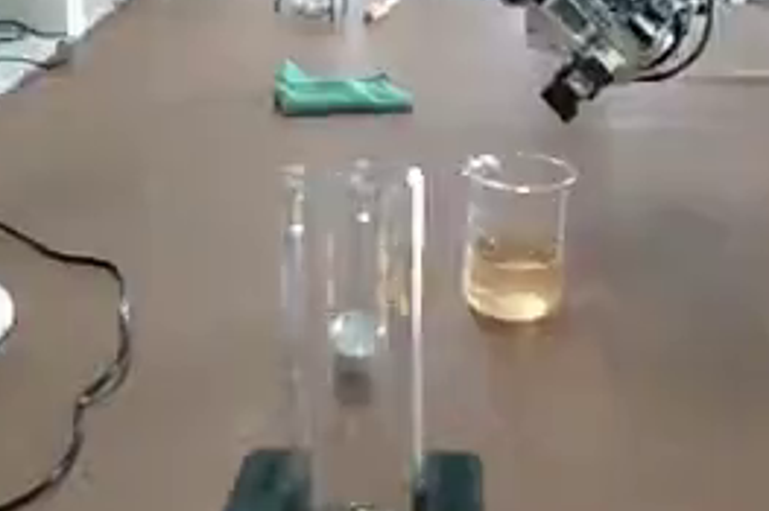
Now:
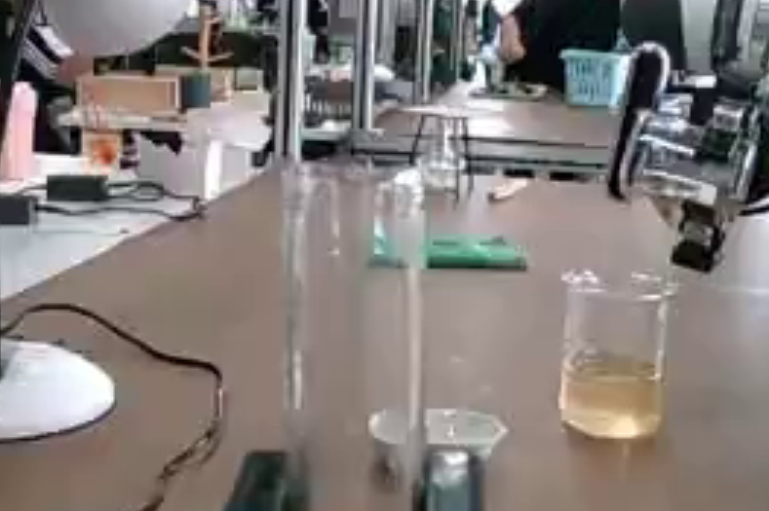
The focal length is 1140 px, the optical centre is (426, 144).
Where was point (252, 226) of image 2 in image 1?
[125, 71]
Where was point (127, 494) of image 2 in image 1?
[45, 442]
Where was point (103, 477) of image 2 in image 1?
[15, 418]
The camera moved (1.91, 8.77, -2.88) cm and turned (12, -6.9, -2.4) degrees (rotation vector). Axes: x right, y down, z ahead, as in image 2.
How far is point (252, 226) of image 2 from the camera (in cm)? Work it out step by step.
Match in image 1: (125, 71)
Lens distortion: small
Corrected for the turn = (125, 71) rotated by (-12, 6.9, 2.4) degrees = (265, 301)
Parallax in y = 301 - 226 = 75 px
Pixels from centre = 301 - 144 = 157 px
Depth = (focal length * move down - pixels from centre * move ahead) / parallax = (1140 * 8.77 - 157 * (-2.88)) / 75 = (9997.8 - (-452.16)) / 75 = 10449.96 / 75 = 139.3 cm
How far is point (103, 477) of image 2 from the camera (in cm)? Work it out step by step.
Match in image 1: (15, 418)
Lens distortion: small
Corrected for the turn = (15, 418) rotated by (-12, 6.9, 2.4) degrees = (124, 656)
Parallax in y = 656 - 477 = 179 px
Pixels from centre = 656 - 144 = 512 px
Depth = (focal length * move down - pixels from centre * move ahead) / parallax = (1140 * 8.77 - 512 * (-2.88)) / 179 = (9997.8 - (-1474.56)) / 179 = 11472.36 / 179 = 64.1 cm
